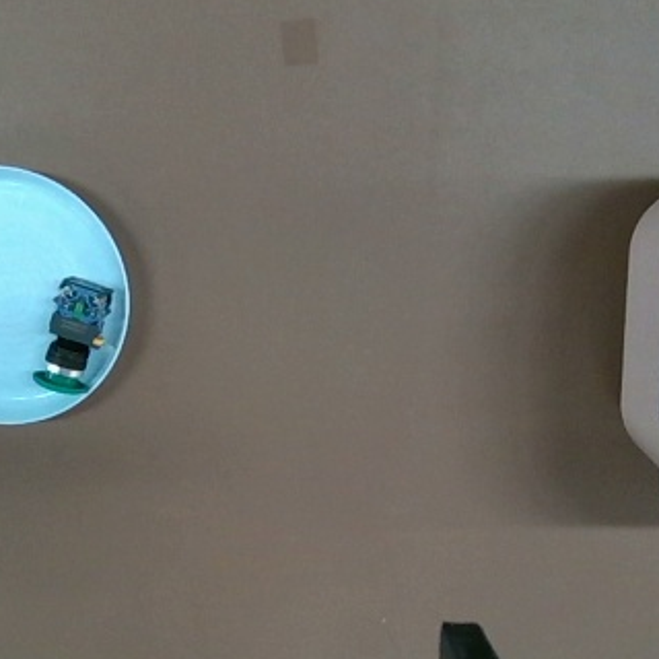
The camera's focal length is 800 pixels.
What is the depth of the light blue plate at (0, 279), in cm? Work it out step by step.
Actual size ≈ 18.5 cm
Edge pixels: (0, 165), (0, 423)
Size in the image = 423 - 165 = 258 px
Depth = focal length * actual size / size in the image = 800 * 18.5 / 258 = 57.4 cm
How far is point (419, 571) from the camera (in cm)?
61.1
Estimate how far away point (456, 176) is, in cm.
55.6
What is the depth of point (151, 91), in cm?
55.2
